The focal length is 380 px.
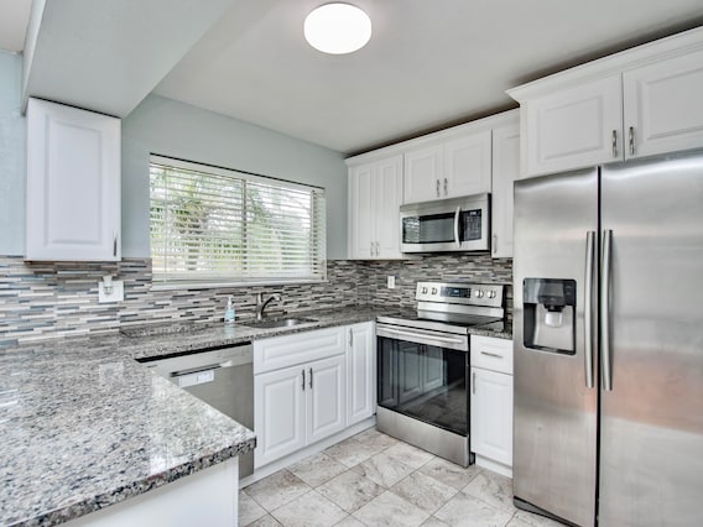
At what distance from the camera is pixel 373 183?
3.43 m

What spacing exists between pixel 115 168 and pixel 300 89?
1156 millimetres

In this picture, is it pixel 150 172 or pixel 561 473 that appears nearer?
pixel 561 473

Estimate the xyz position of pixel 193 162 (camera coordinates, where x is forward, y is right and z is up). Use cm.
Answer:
(258, -109, 70)

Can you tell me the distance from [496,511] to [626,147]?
1.96 meters

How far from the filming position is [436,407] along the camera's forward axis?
8.56ft

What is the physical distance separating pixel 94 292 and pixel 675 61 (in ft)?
10.3

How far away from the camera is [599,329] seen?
5.73ft

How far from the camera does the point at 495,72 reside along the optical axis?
2173 millimetres

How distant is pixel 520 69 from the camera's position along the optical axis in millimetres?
2143

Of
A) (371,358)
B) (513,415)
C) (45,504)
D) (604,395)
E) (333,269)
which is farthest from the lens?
(333,269)

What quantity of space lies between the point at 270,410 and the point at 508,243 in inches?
74.5

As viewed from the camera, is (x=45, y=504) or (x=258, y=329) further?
(x=258, y=329)

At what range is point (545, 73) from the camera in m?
2.18

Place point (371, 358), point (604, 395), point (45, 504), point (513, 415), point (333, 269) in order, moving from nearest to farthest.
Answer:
point (45, 504)
point (604, 395)
point (513, 415)
point (371, 358)
point (333, 269)

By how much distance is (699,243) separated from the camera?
60.2 inches

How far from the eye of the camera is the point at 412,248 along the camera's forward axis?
3.05m

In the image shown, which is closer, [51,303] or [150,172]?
[51,303]

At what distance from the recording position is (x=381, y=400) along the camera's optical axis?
9.70ft

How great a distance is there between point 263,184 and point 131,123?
1.00 m

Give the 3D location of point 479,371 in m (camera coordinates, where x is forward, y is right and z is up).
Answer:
(2.39, 0.80, -0.68)

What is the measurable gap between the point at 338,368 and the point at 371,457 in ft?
2.05

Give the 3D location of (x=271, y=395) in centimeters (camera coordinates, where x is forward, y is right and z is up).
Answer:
(230, -49, -81)
